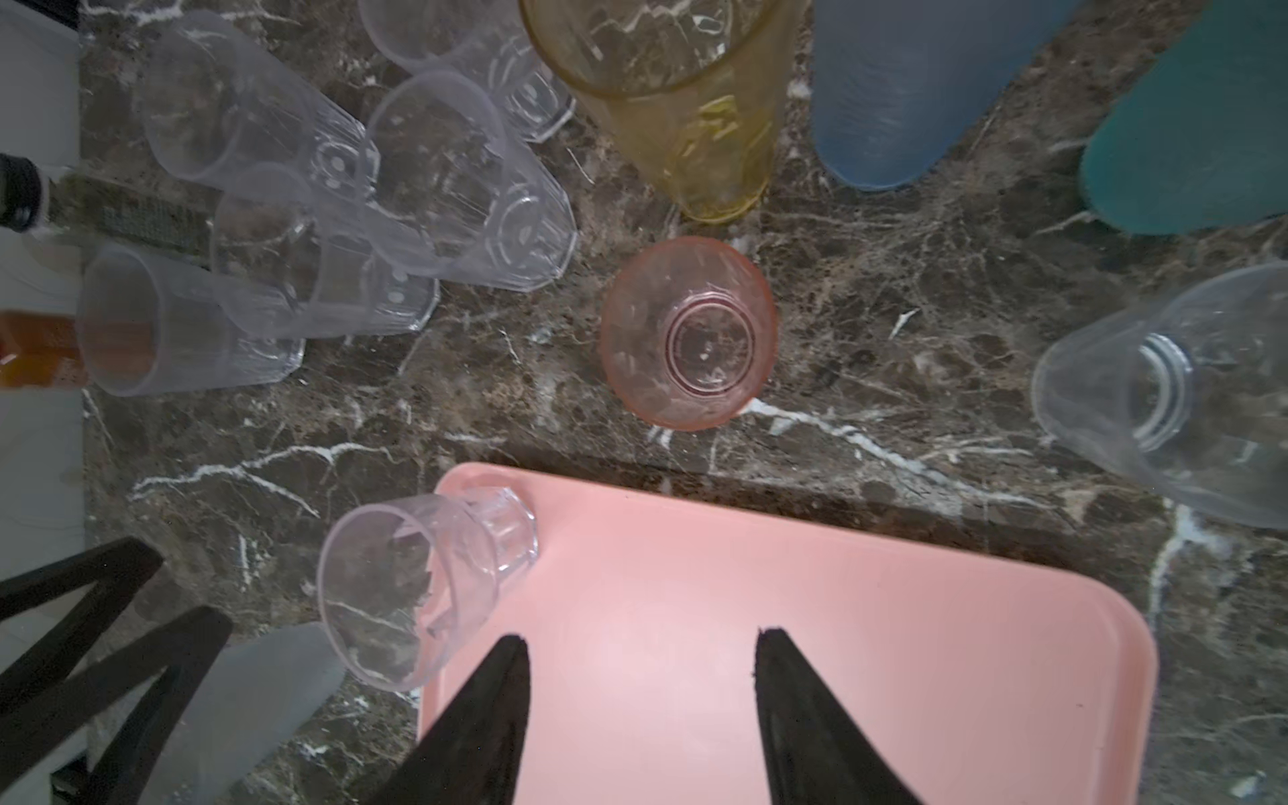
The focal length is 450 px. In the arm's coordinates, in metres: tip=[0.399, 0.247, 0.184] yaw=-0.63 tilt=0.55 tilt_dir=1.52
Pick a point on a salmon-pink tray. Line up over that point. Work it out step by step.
Salmon-pink tray: pixel (990, 663)
Where the gripper would land: (734, 488)
Error right in the picture ≈ 0.123 m
Error up in the picture ≈ -0.074 m
Picture right, in the arm's axes = (cos(yaw), sin(yaw)) = (cos(-0.63), sin(-0.63)) = (0.808, -0.589)
Picture up, in the arm's axes = (-sin(yaw), cos(yaw)) = (0.589, 0.808)
Move = error right * picture right + error up * picture up = 0.123 * (0.808, -0.589) + (-0.074) * (0.589, 0.808) = (0.056, -0.132) m
Goal = tip + move = (0.399, 0.247) + (0.056, -0.132) = (0.455, 0.115) m
Distance to move = sqrt(0.056^2 + (-0.132)^2) = 0.143 m
Lined up to begin with (within 0.02 m)? 0.143 >= 0.02, so no
